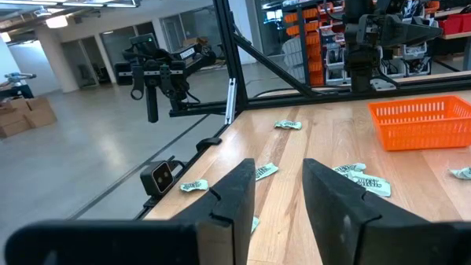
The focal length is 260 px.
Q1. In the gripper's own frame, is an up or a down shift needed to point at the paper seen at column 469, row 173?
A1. In the gripper's own frame, the vertical direction toward the paper seen at column 469, row 173 is down.

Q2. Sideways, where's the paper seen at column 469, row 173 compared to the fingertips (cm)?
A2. It's 27.5 cm to the right.

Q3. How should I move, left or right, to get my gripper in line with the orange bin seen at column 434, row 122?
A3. Right, judging by the image.

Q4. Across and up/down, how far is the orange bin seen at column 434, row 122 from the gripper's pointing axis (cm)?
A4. It's 26.6 cm to the right and 7.7 cm down.

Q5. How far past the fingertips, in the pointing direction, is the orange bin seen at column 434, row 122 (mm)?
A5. Estimated 269 mm.

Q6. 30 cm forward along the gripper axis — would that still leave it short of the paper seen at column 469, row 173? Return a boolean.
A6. False

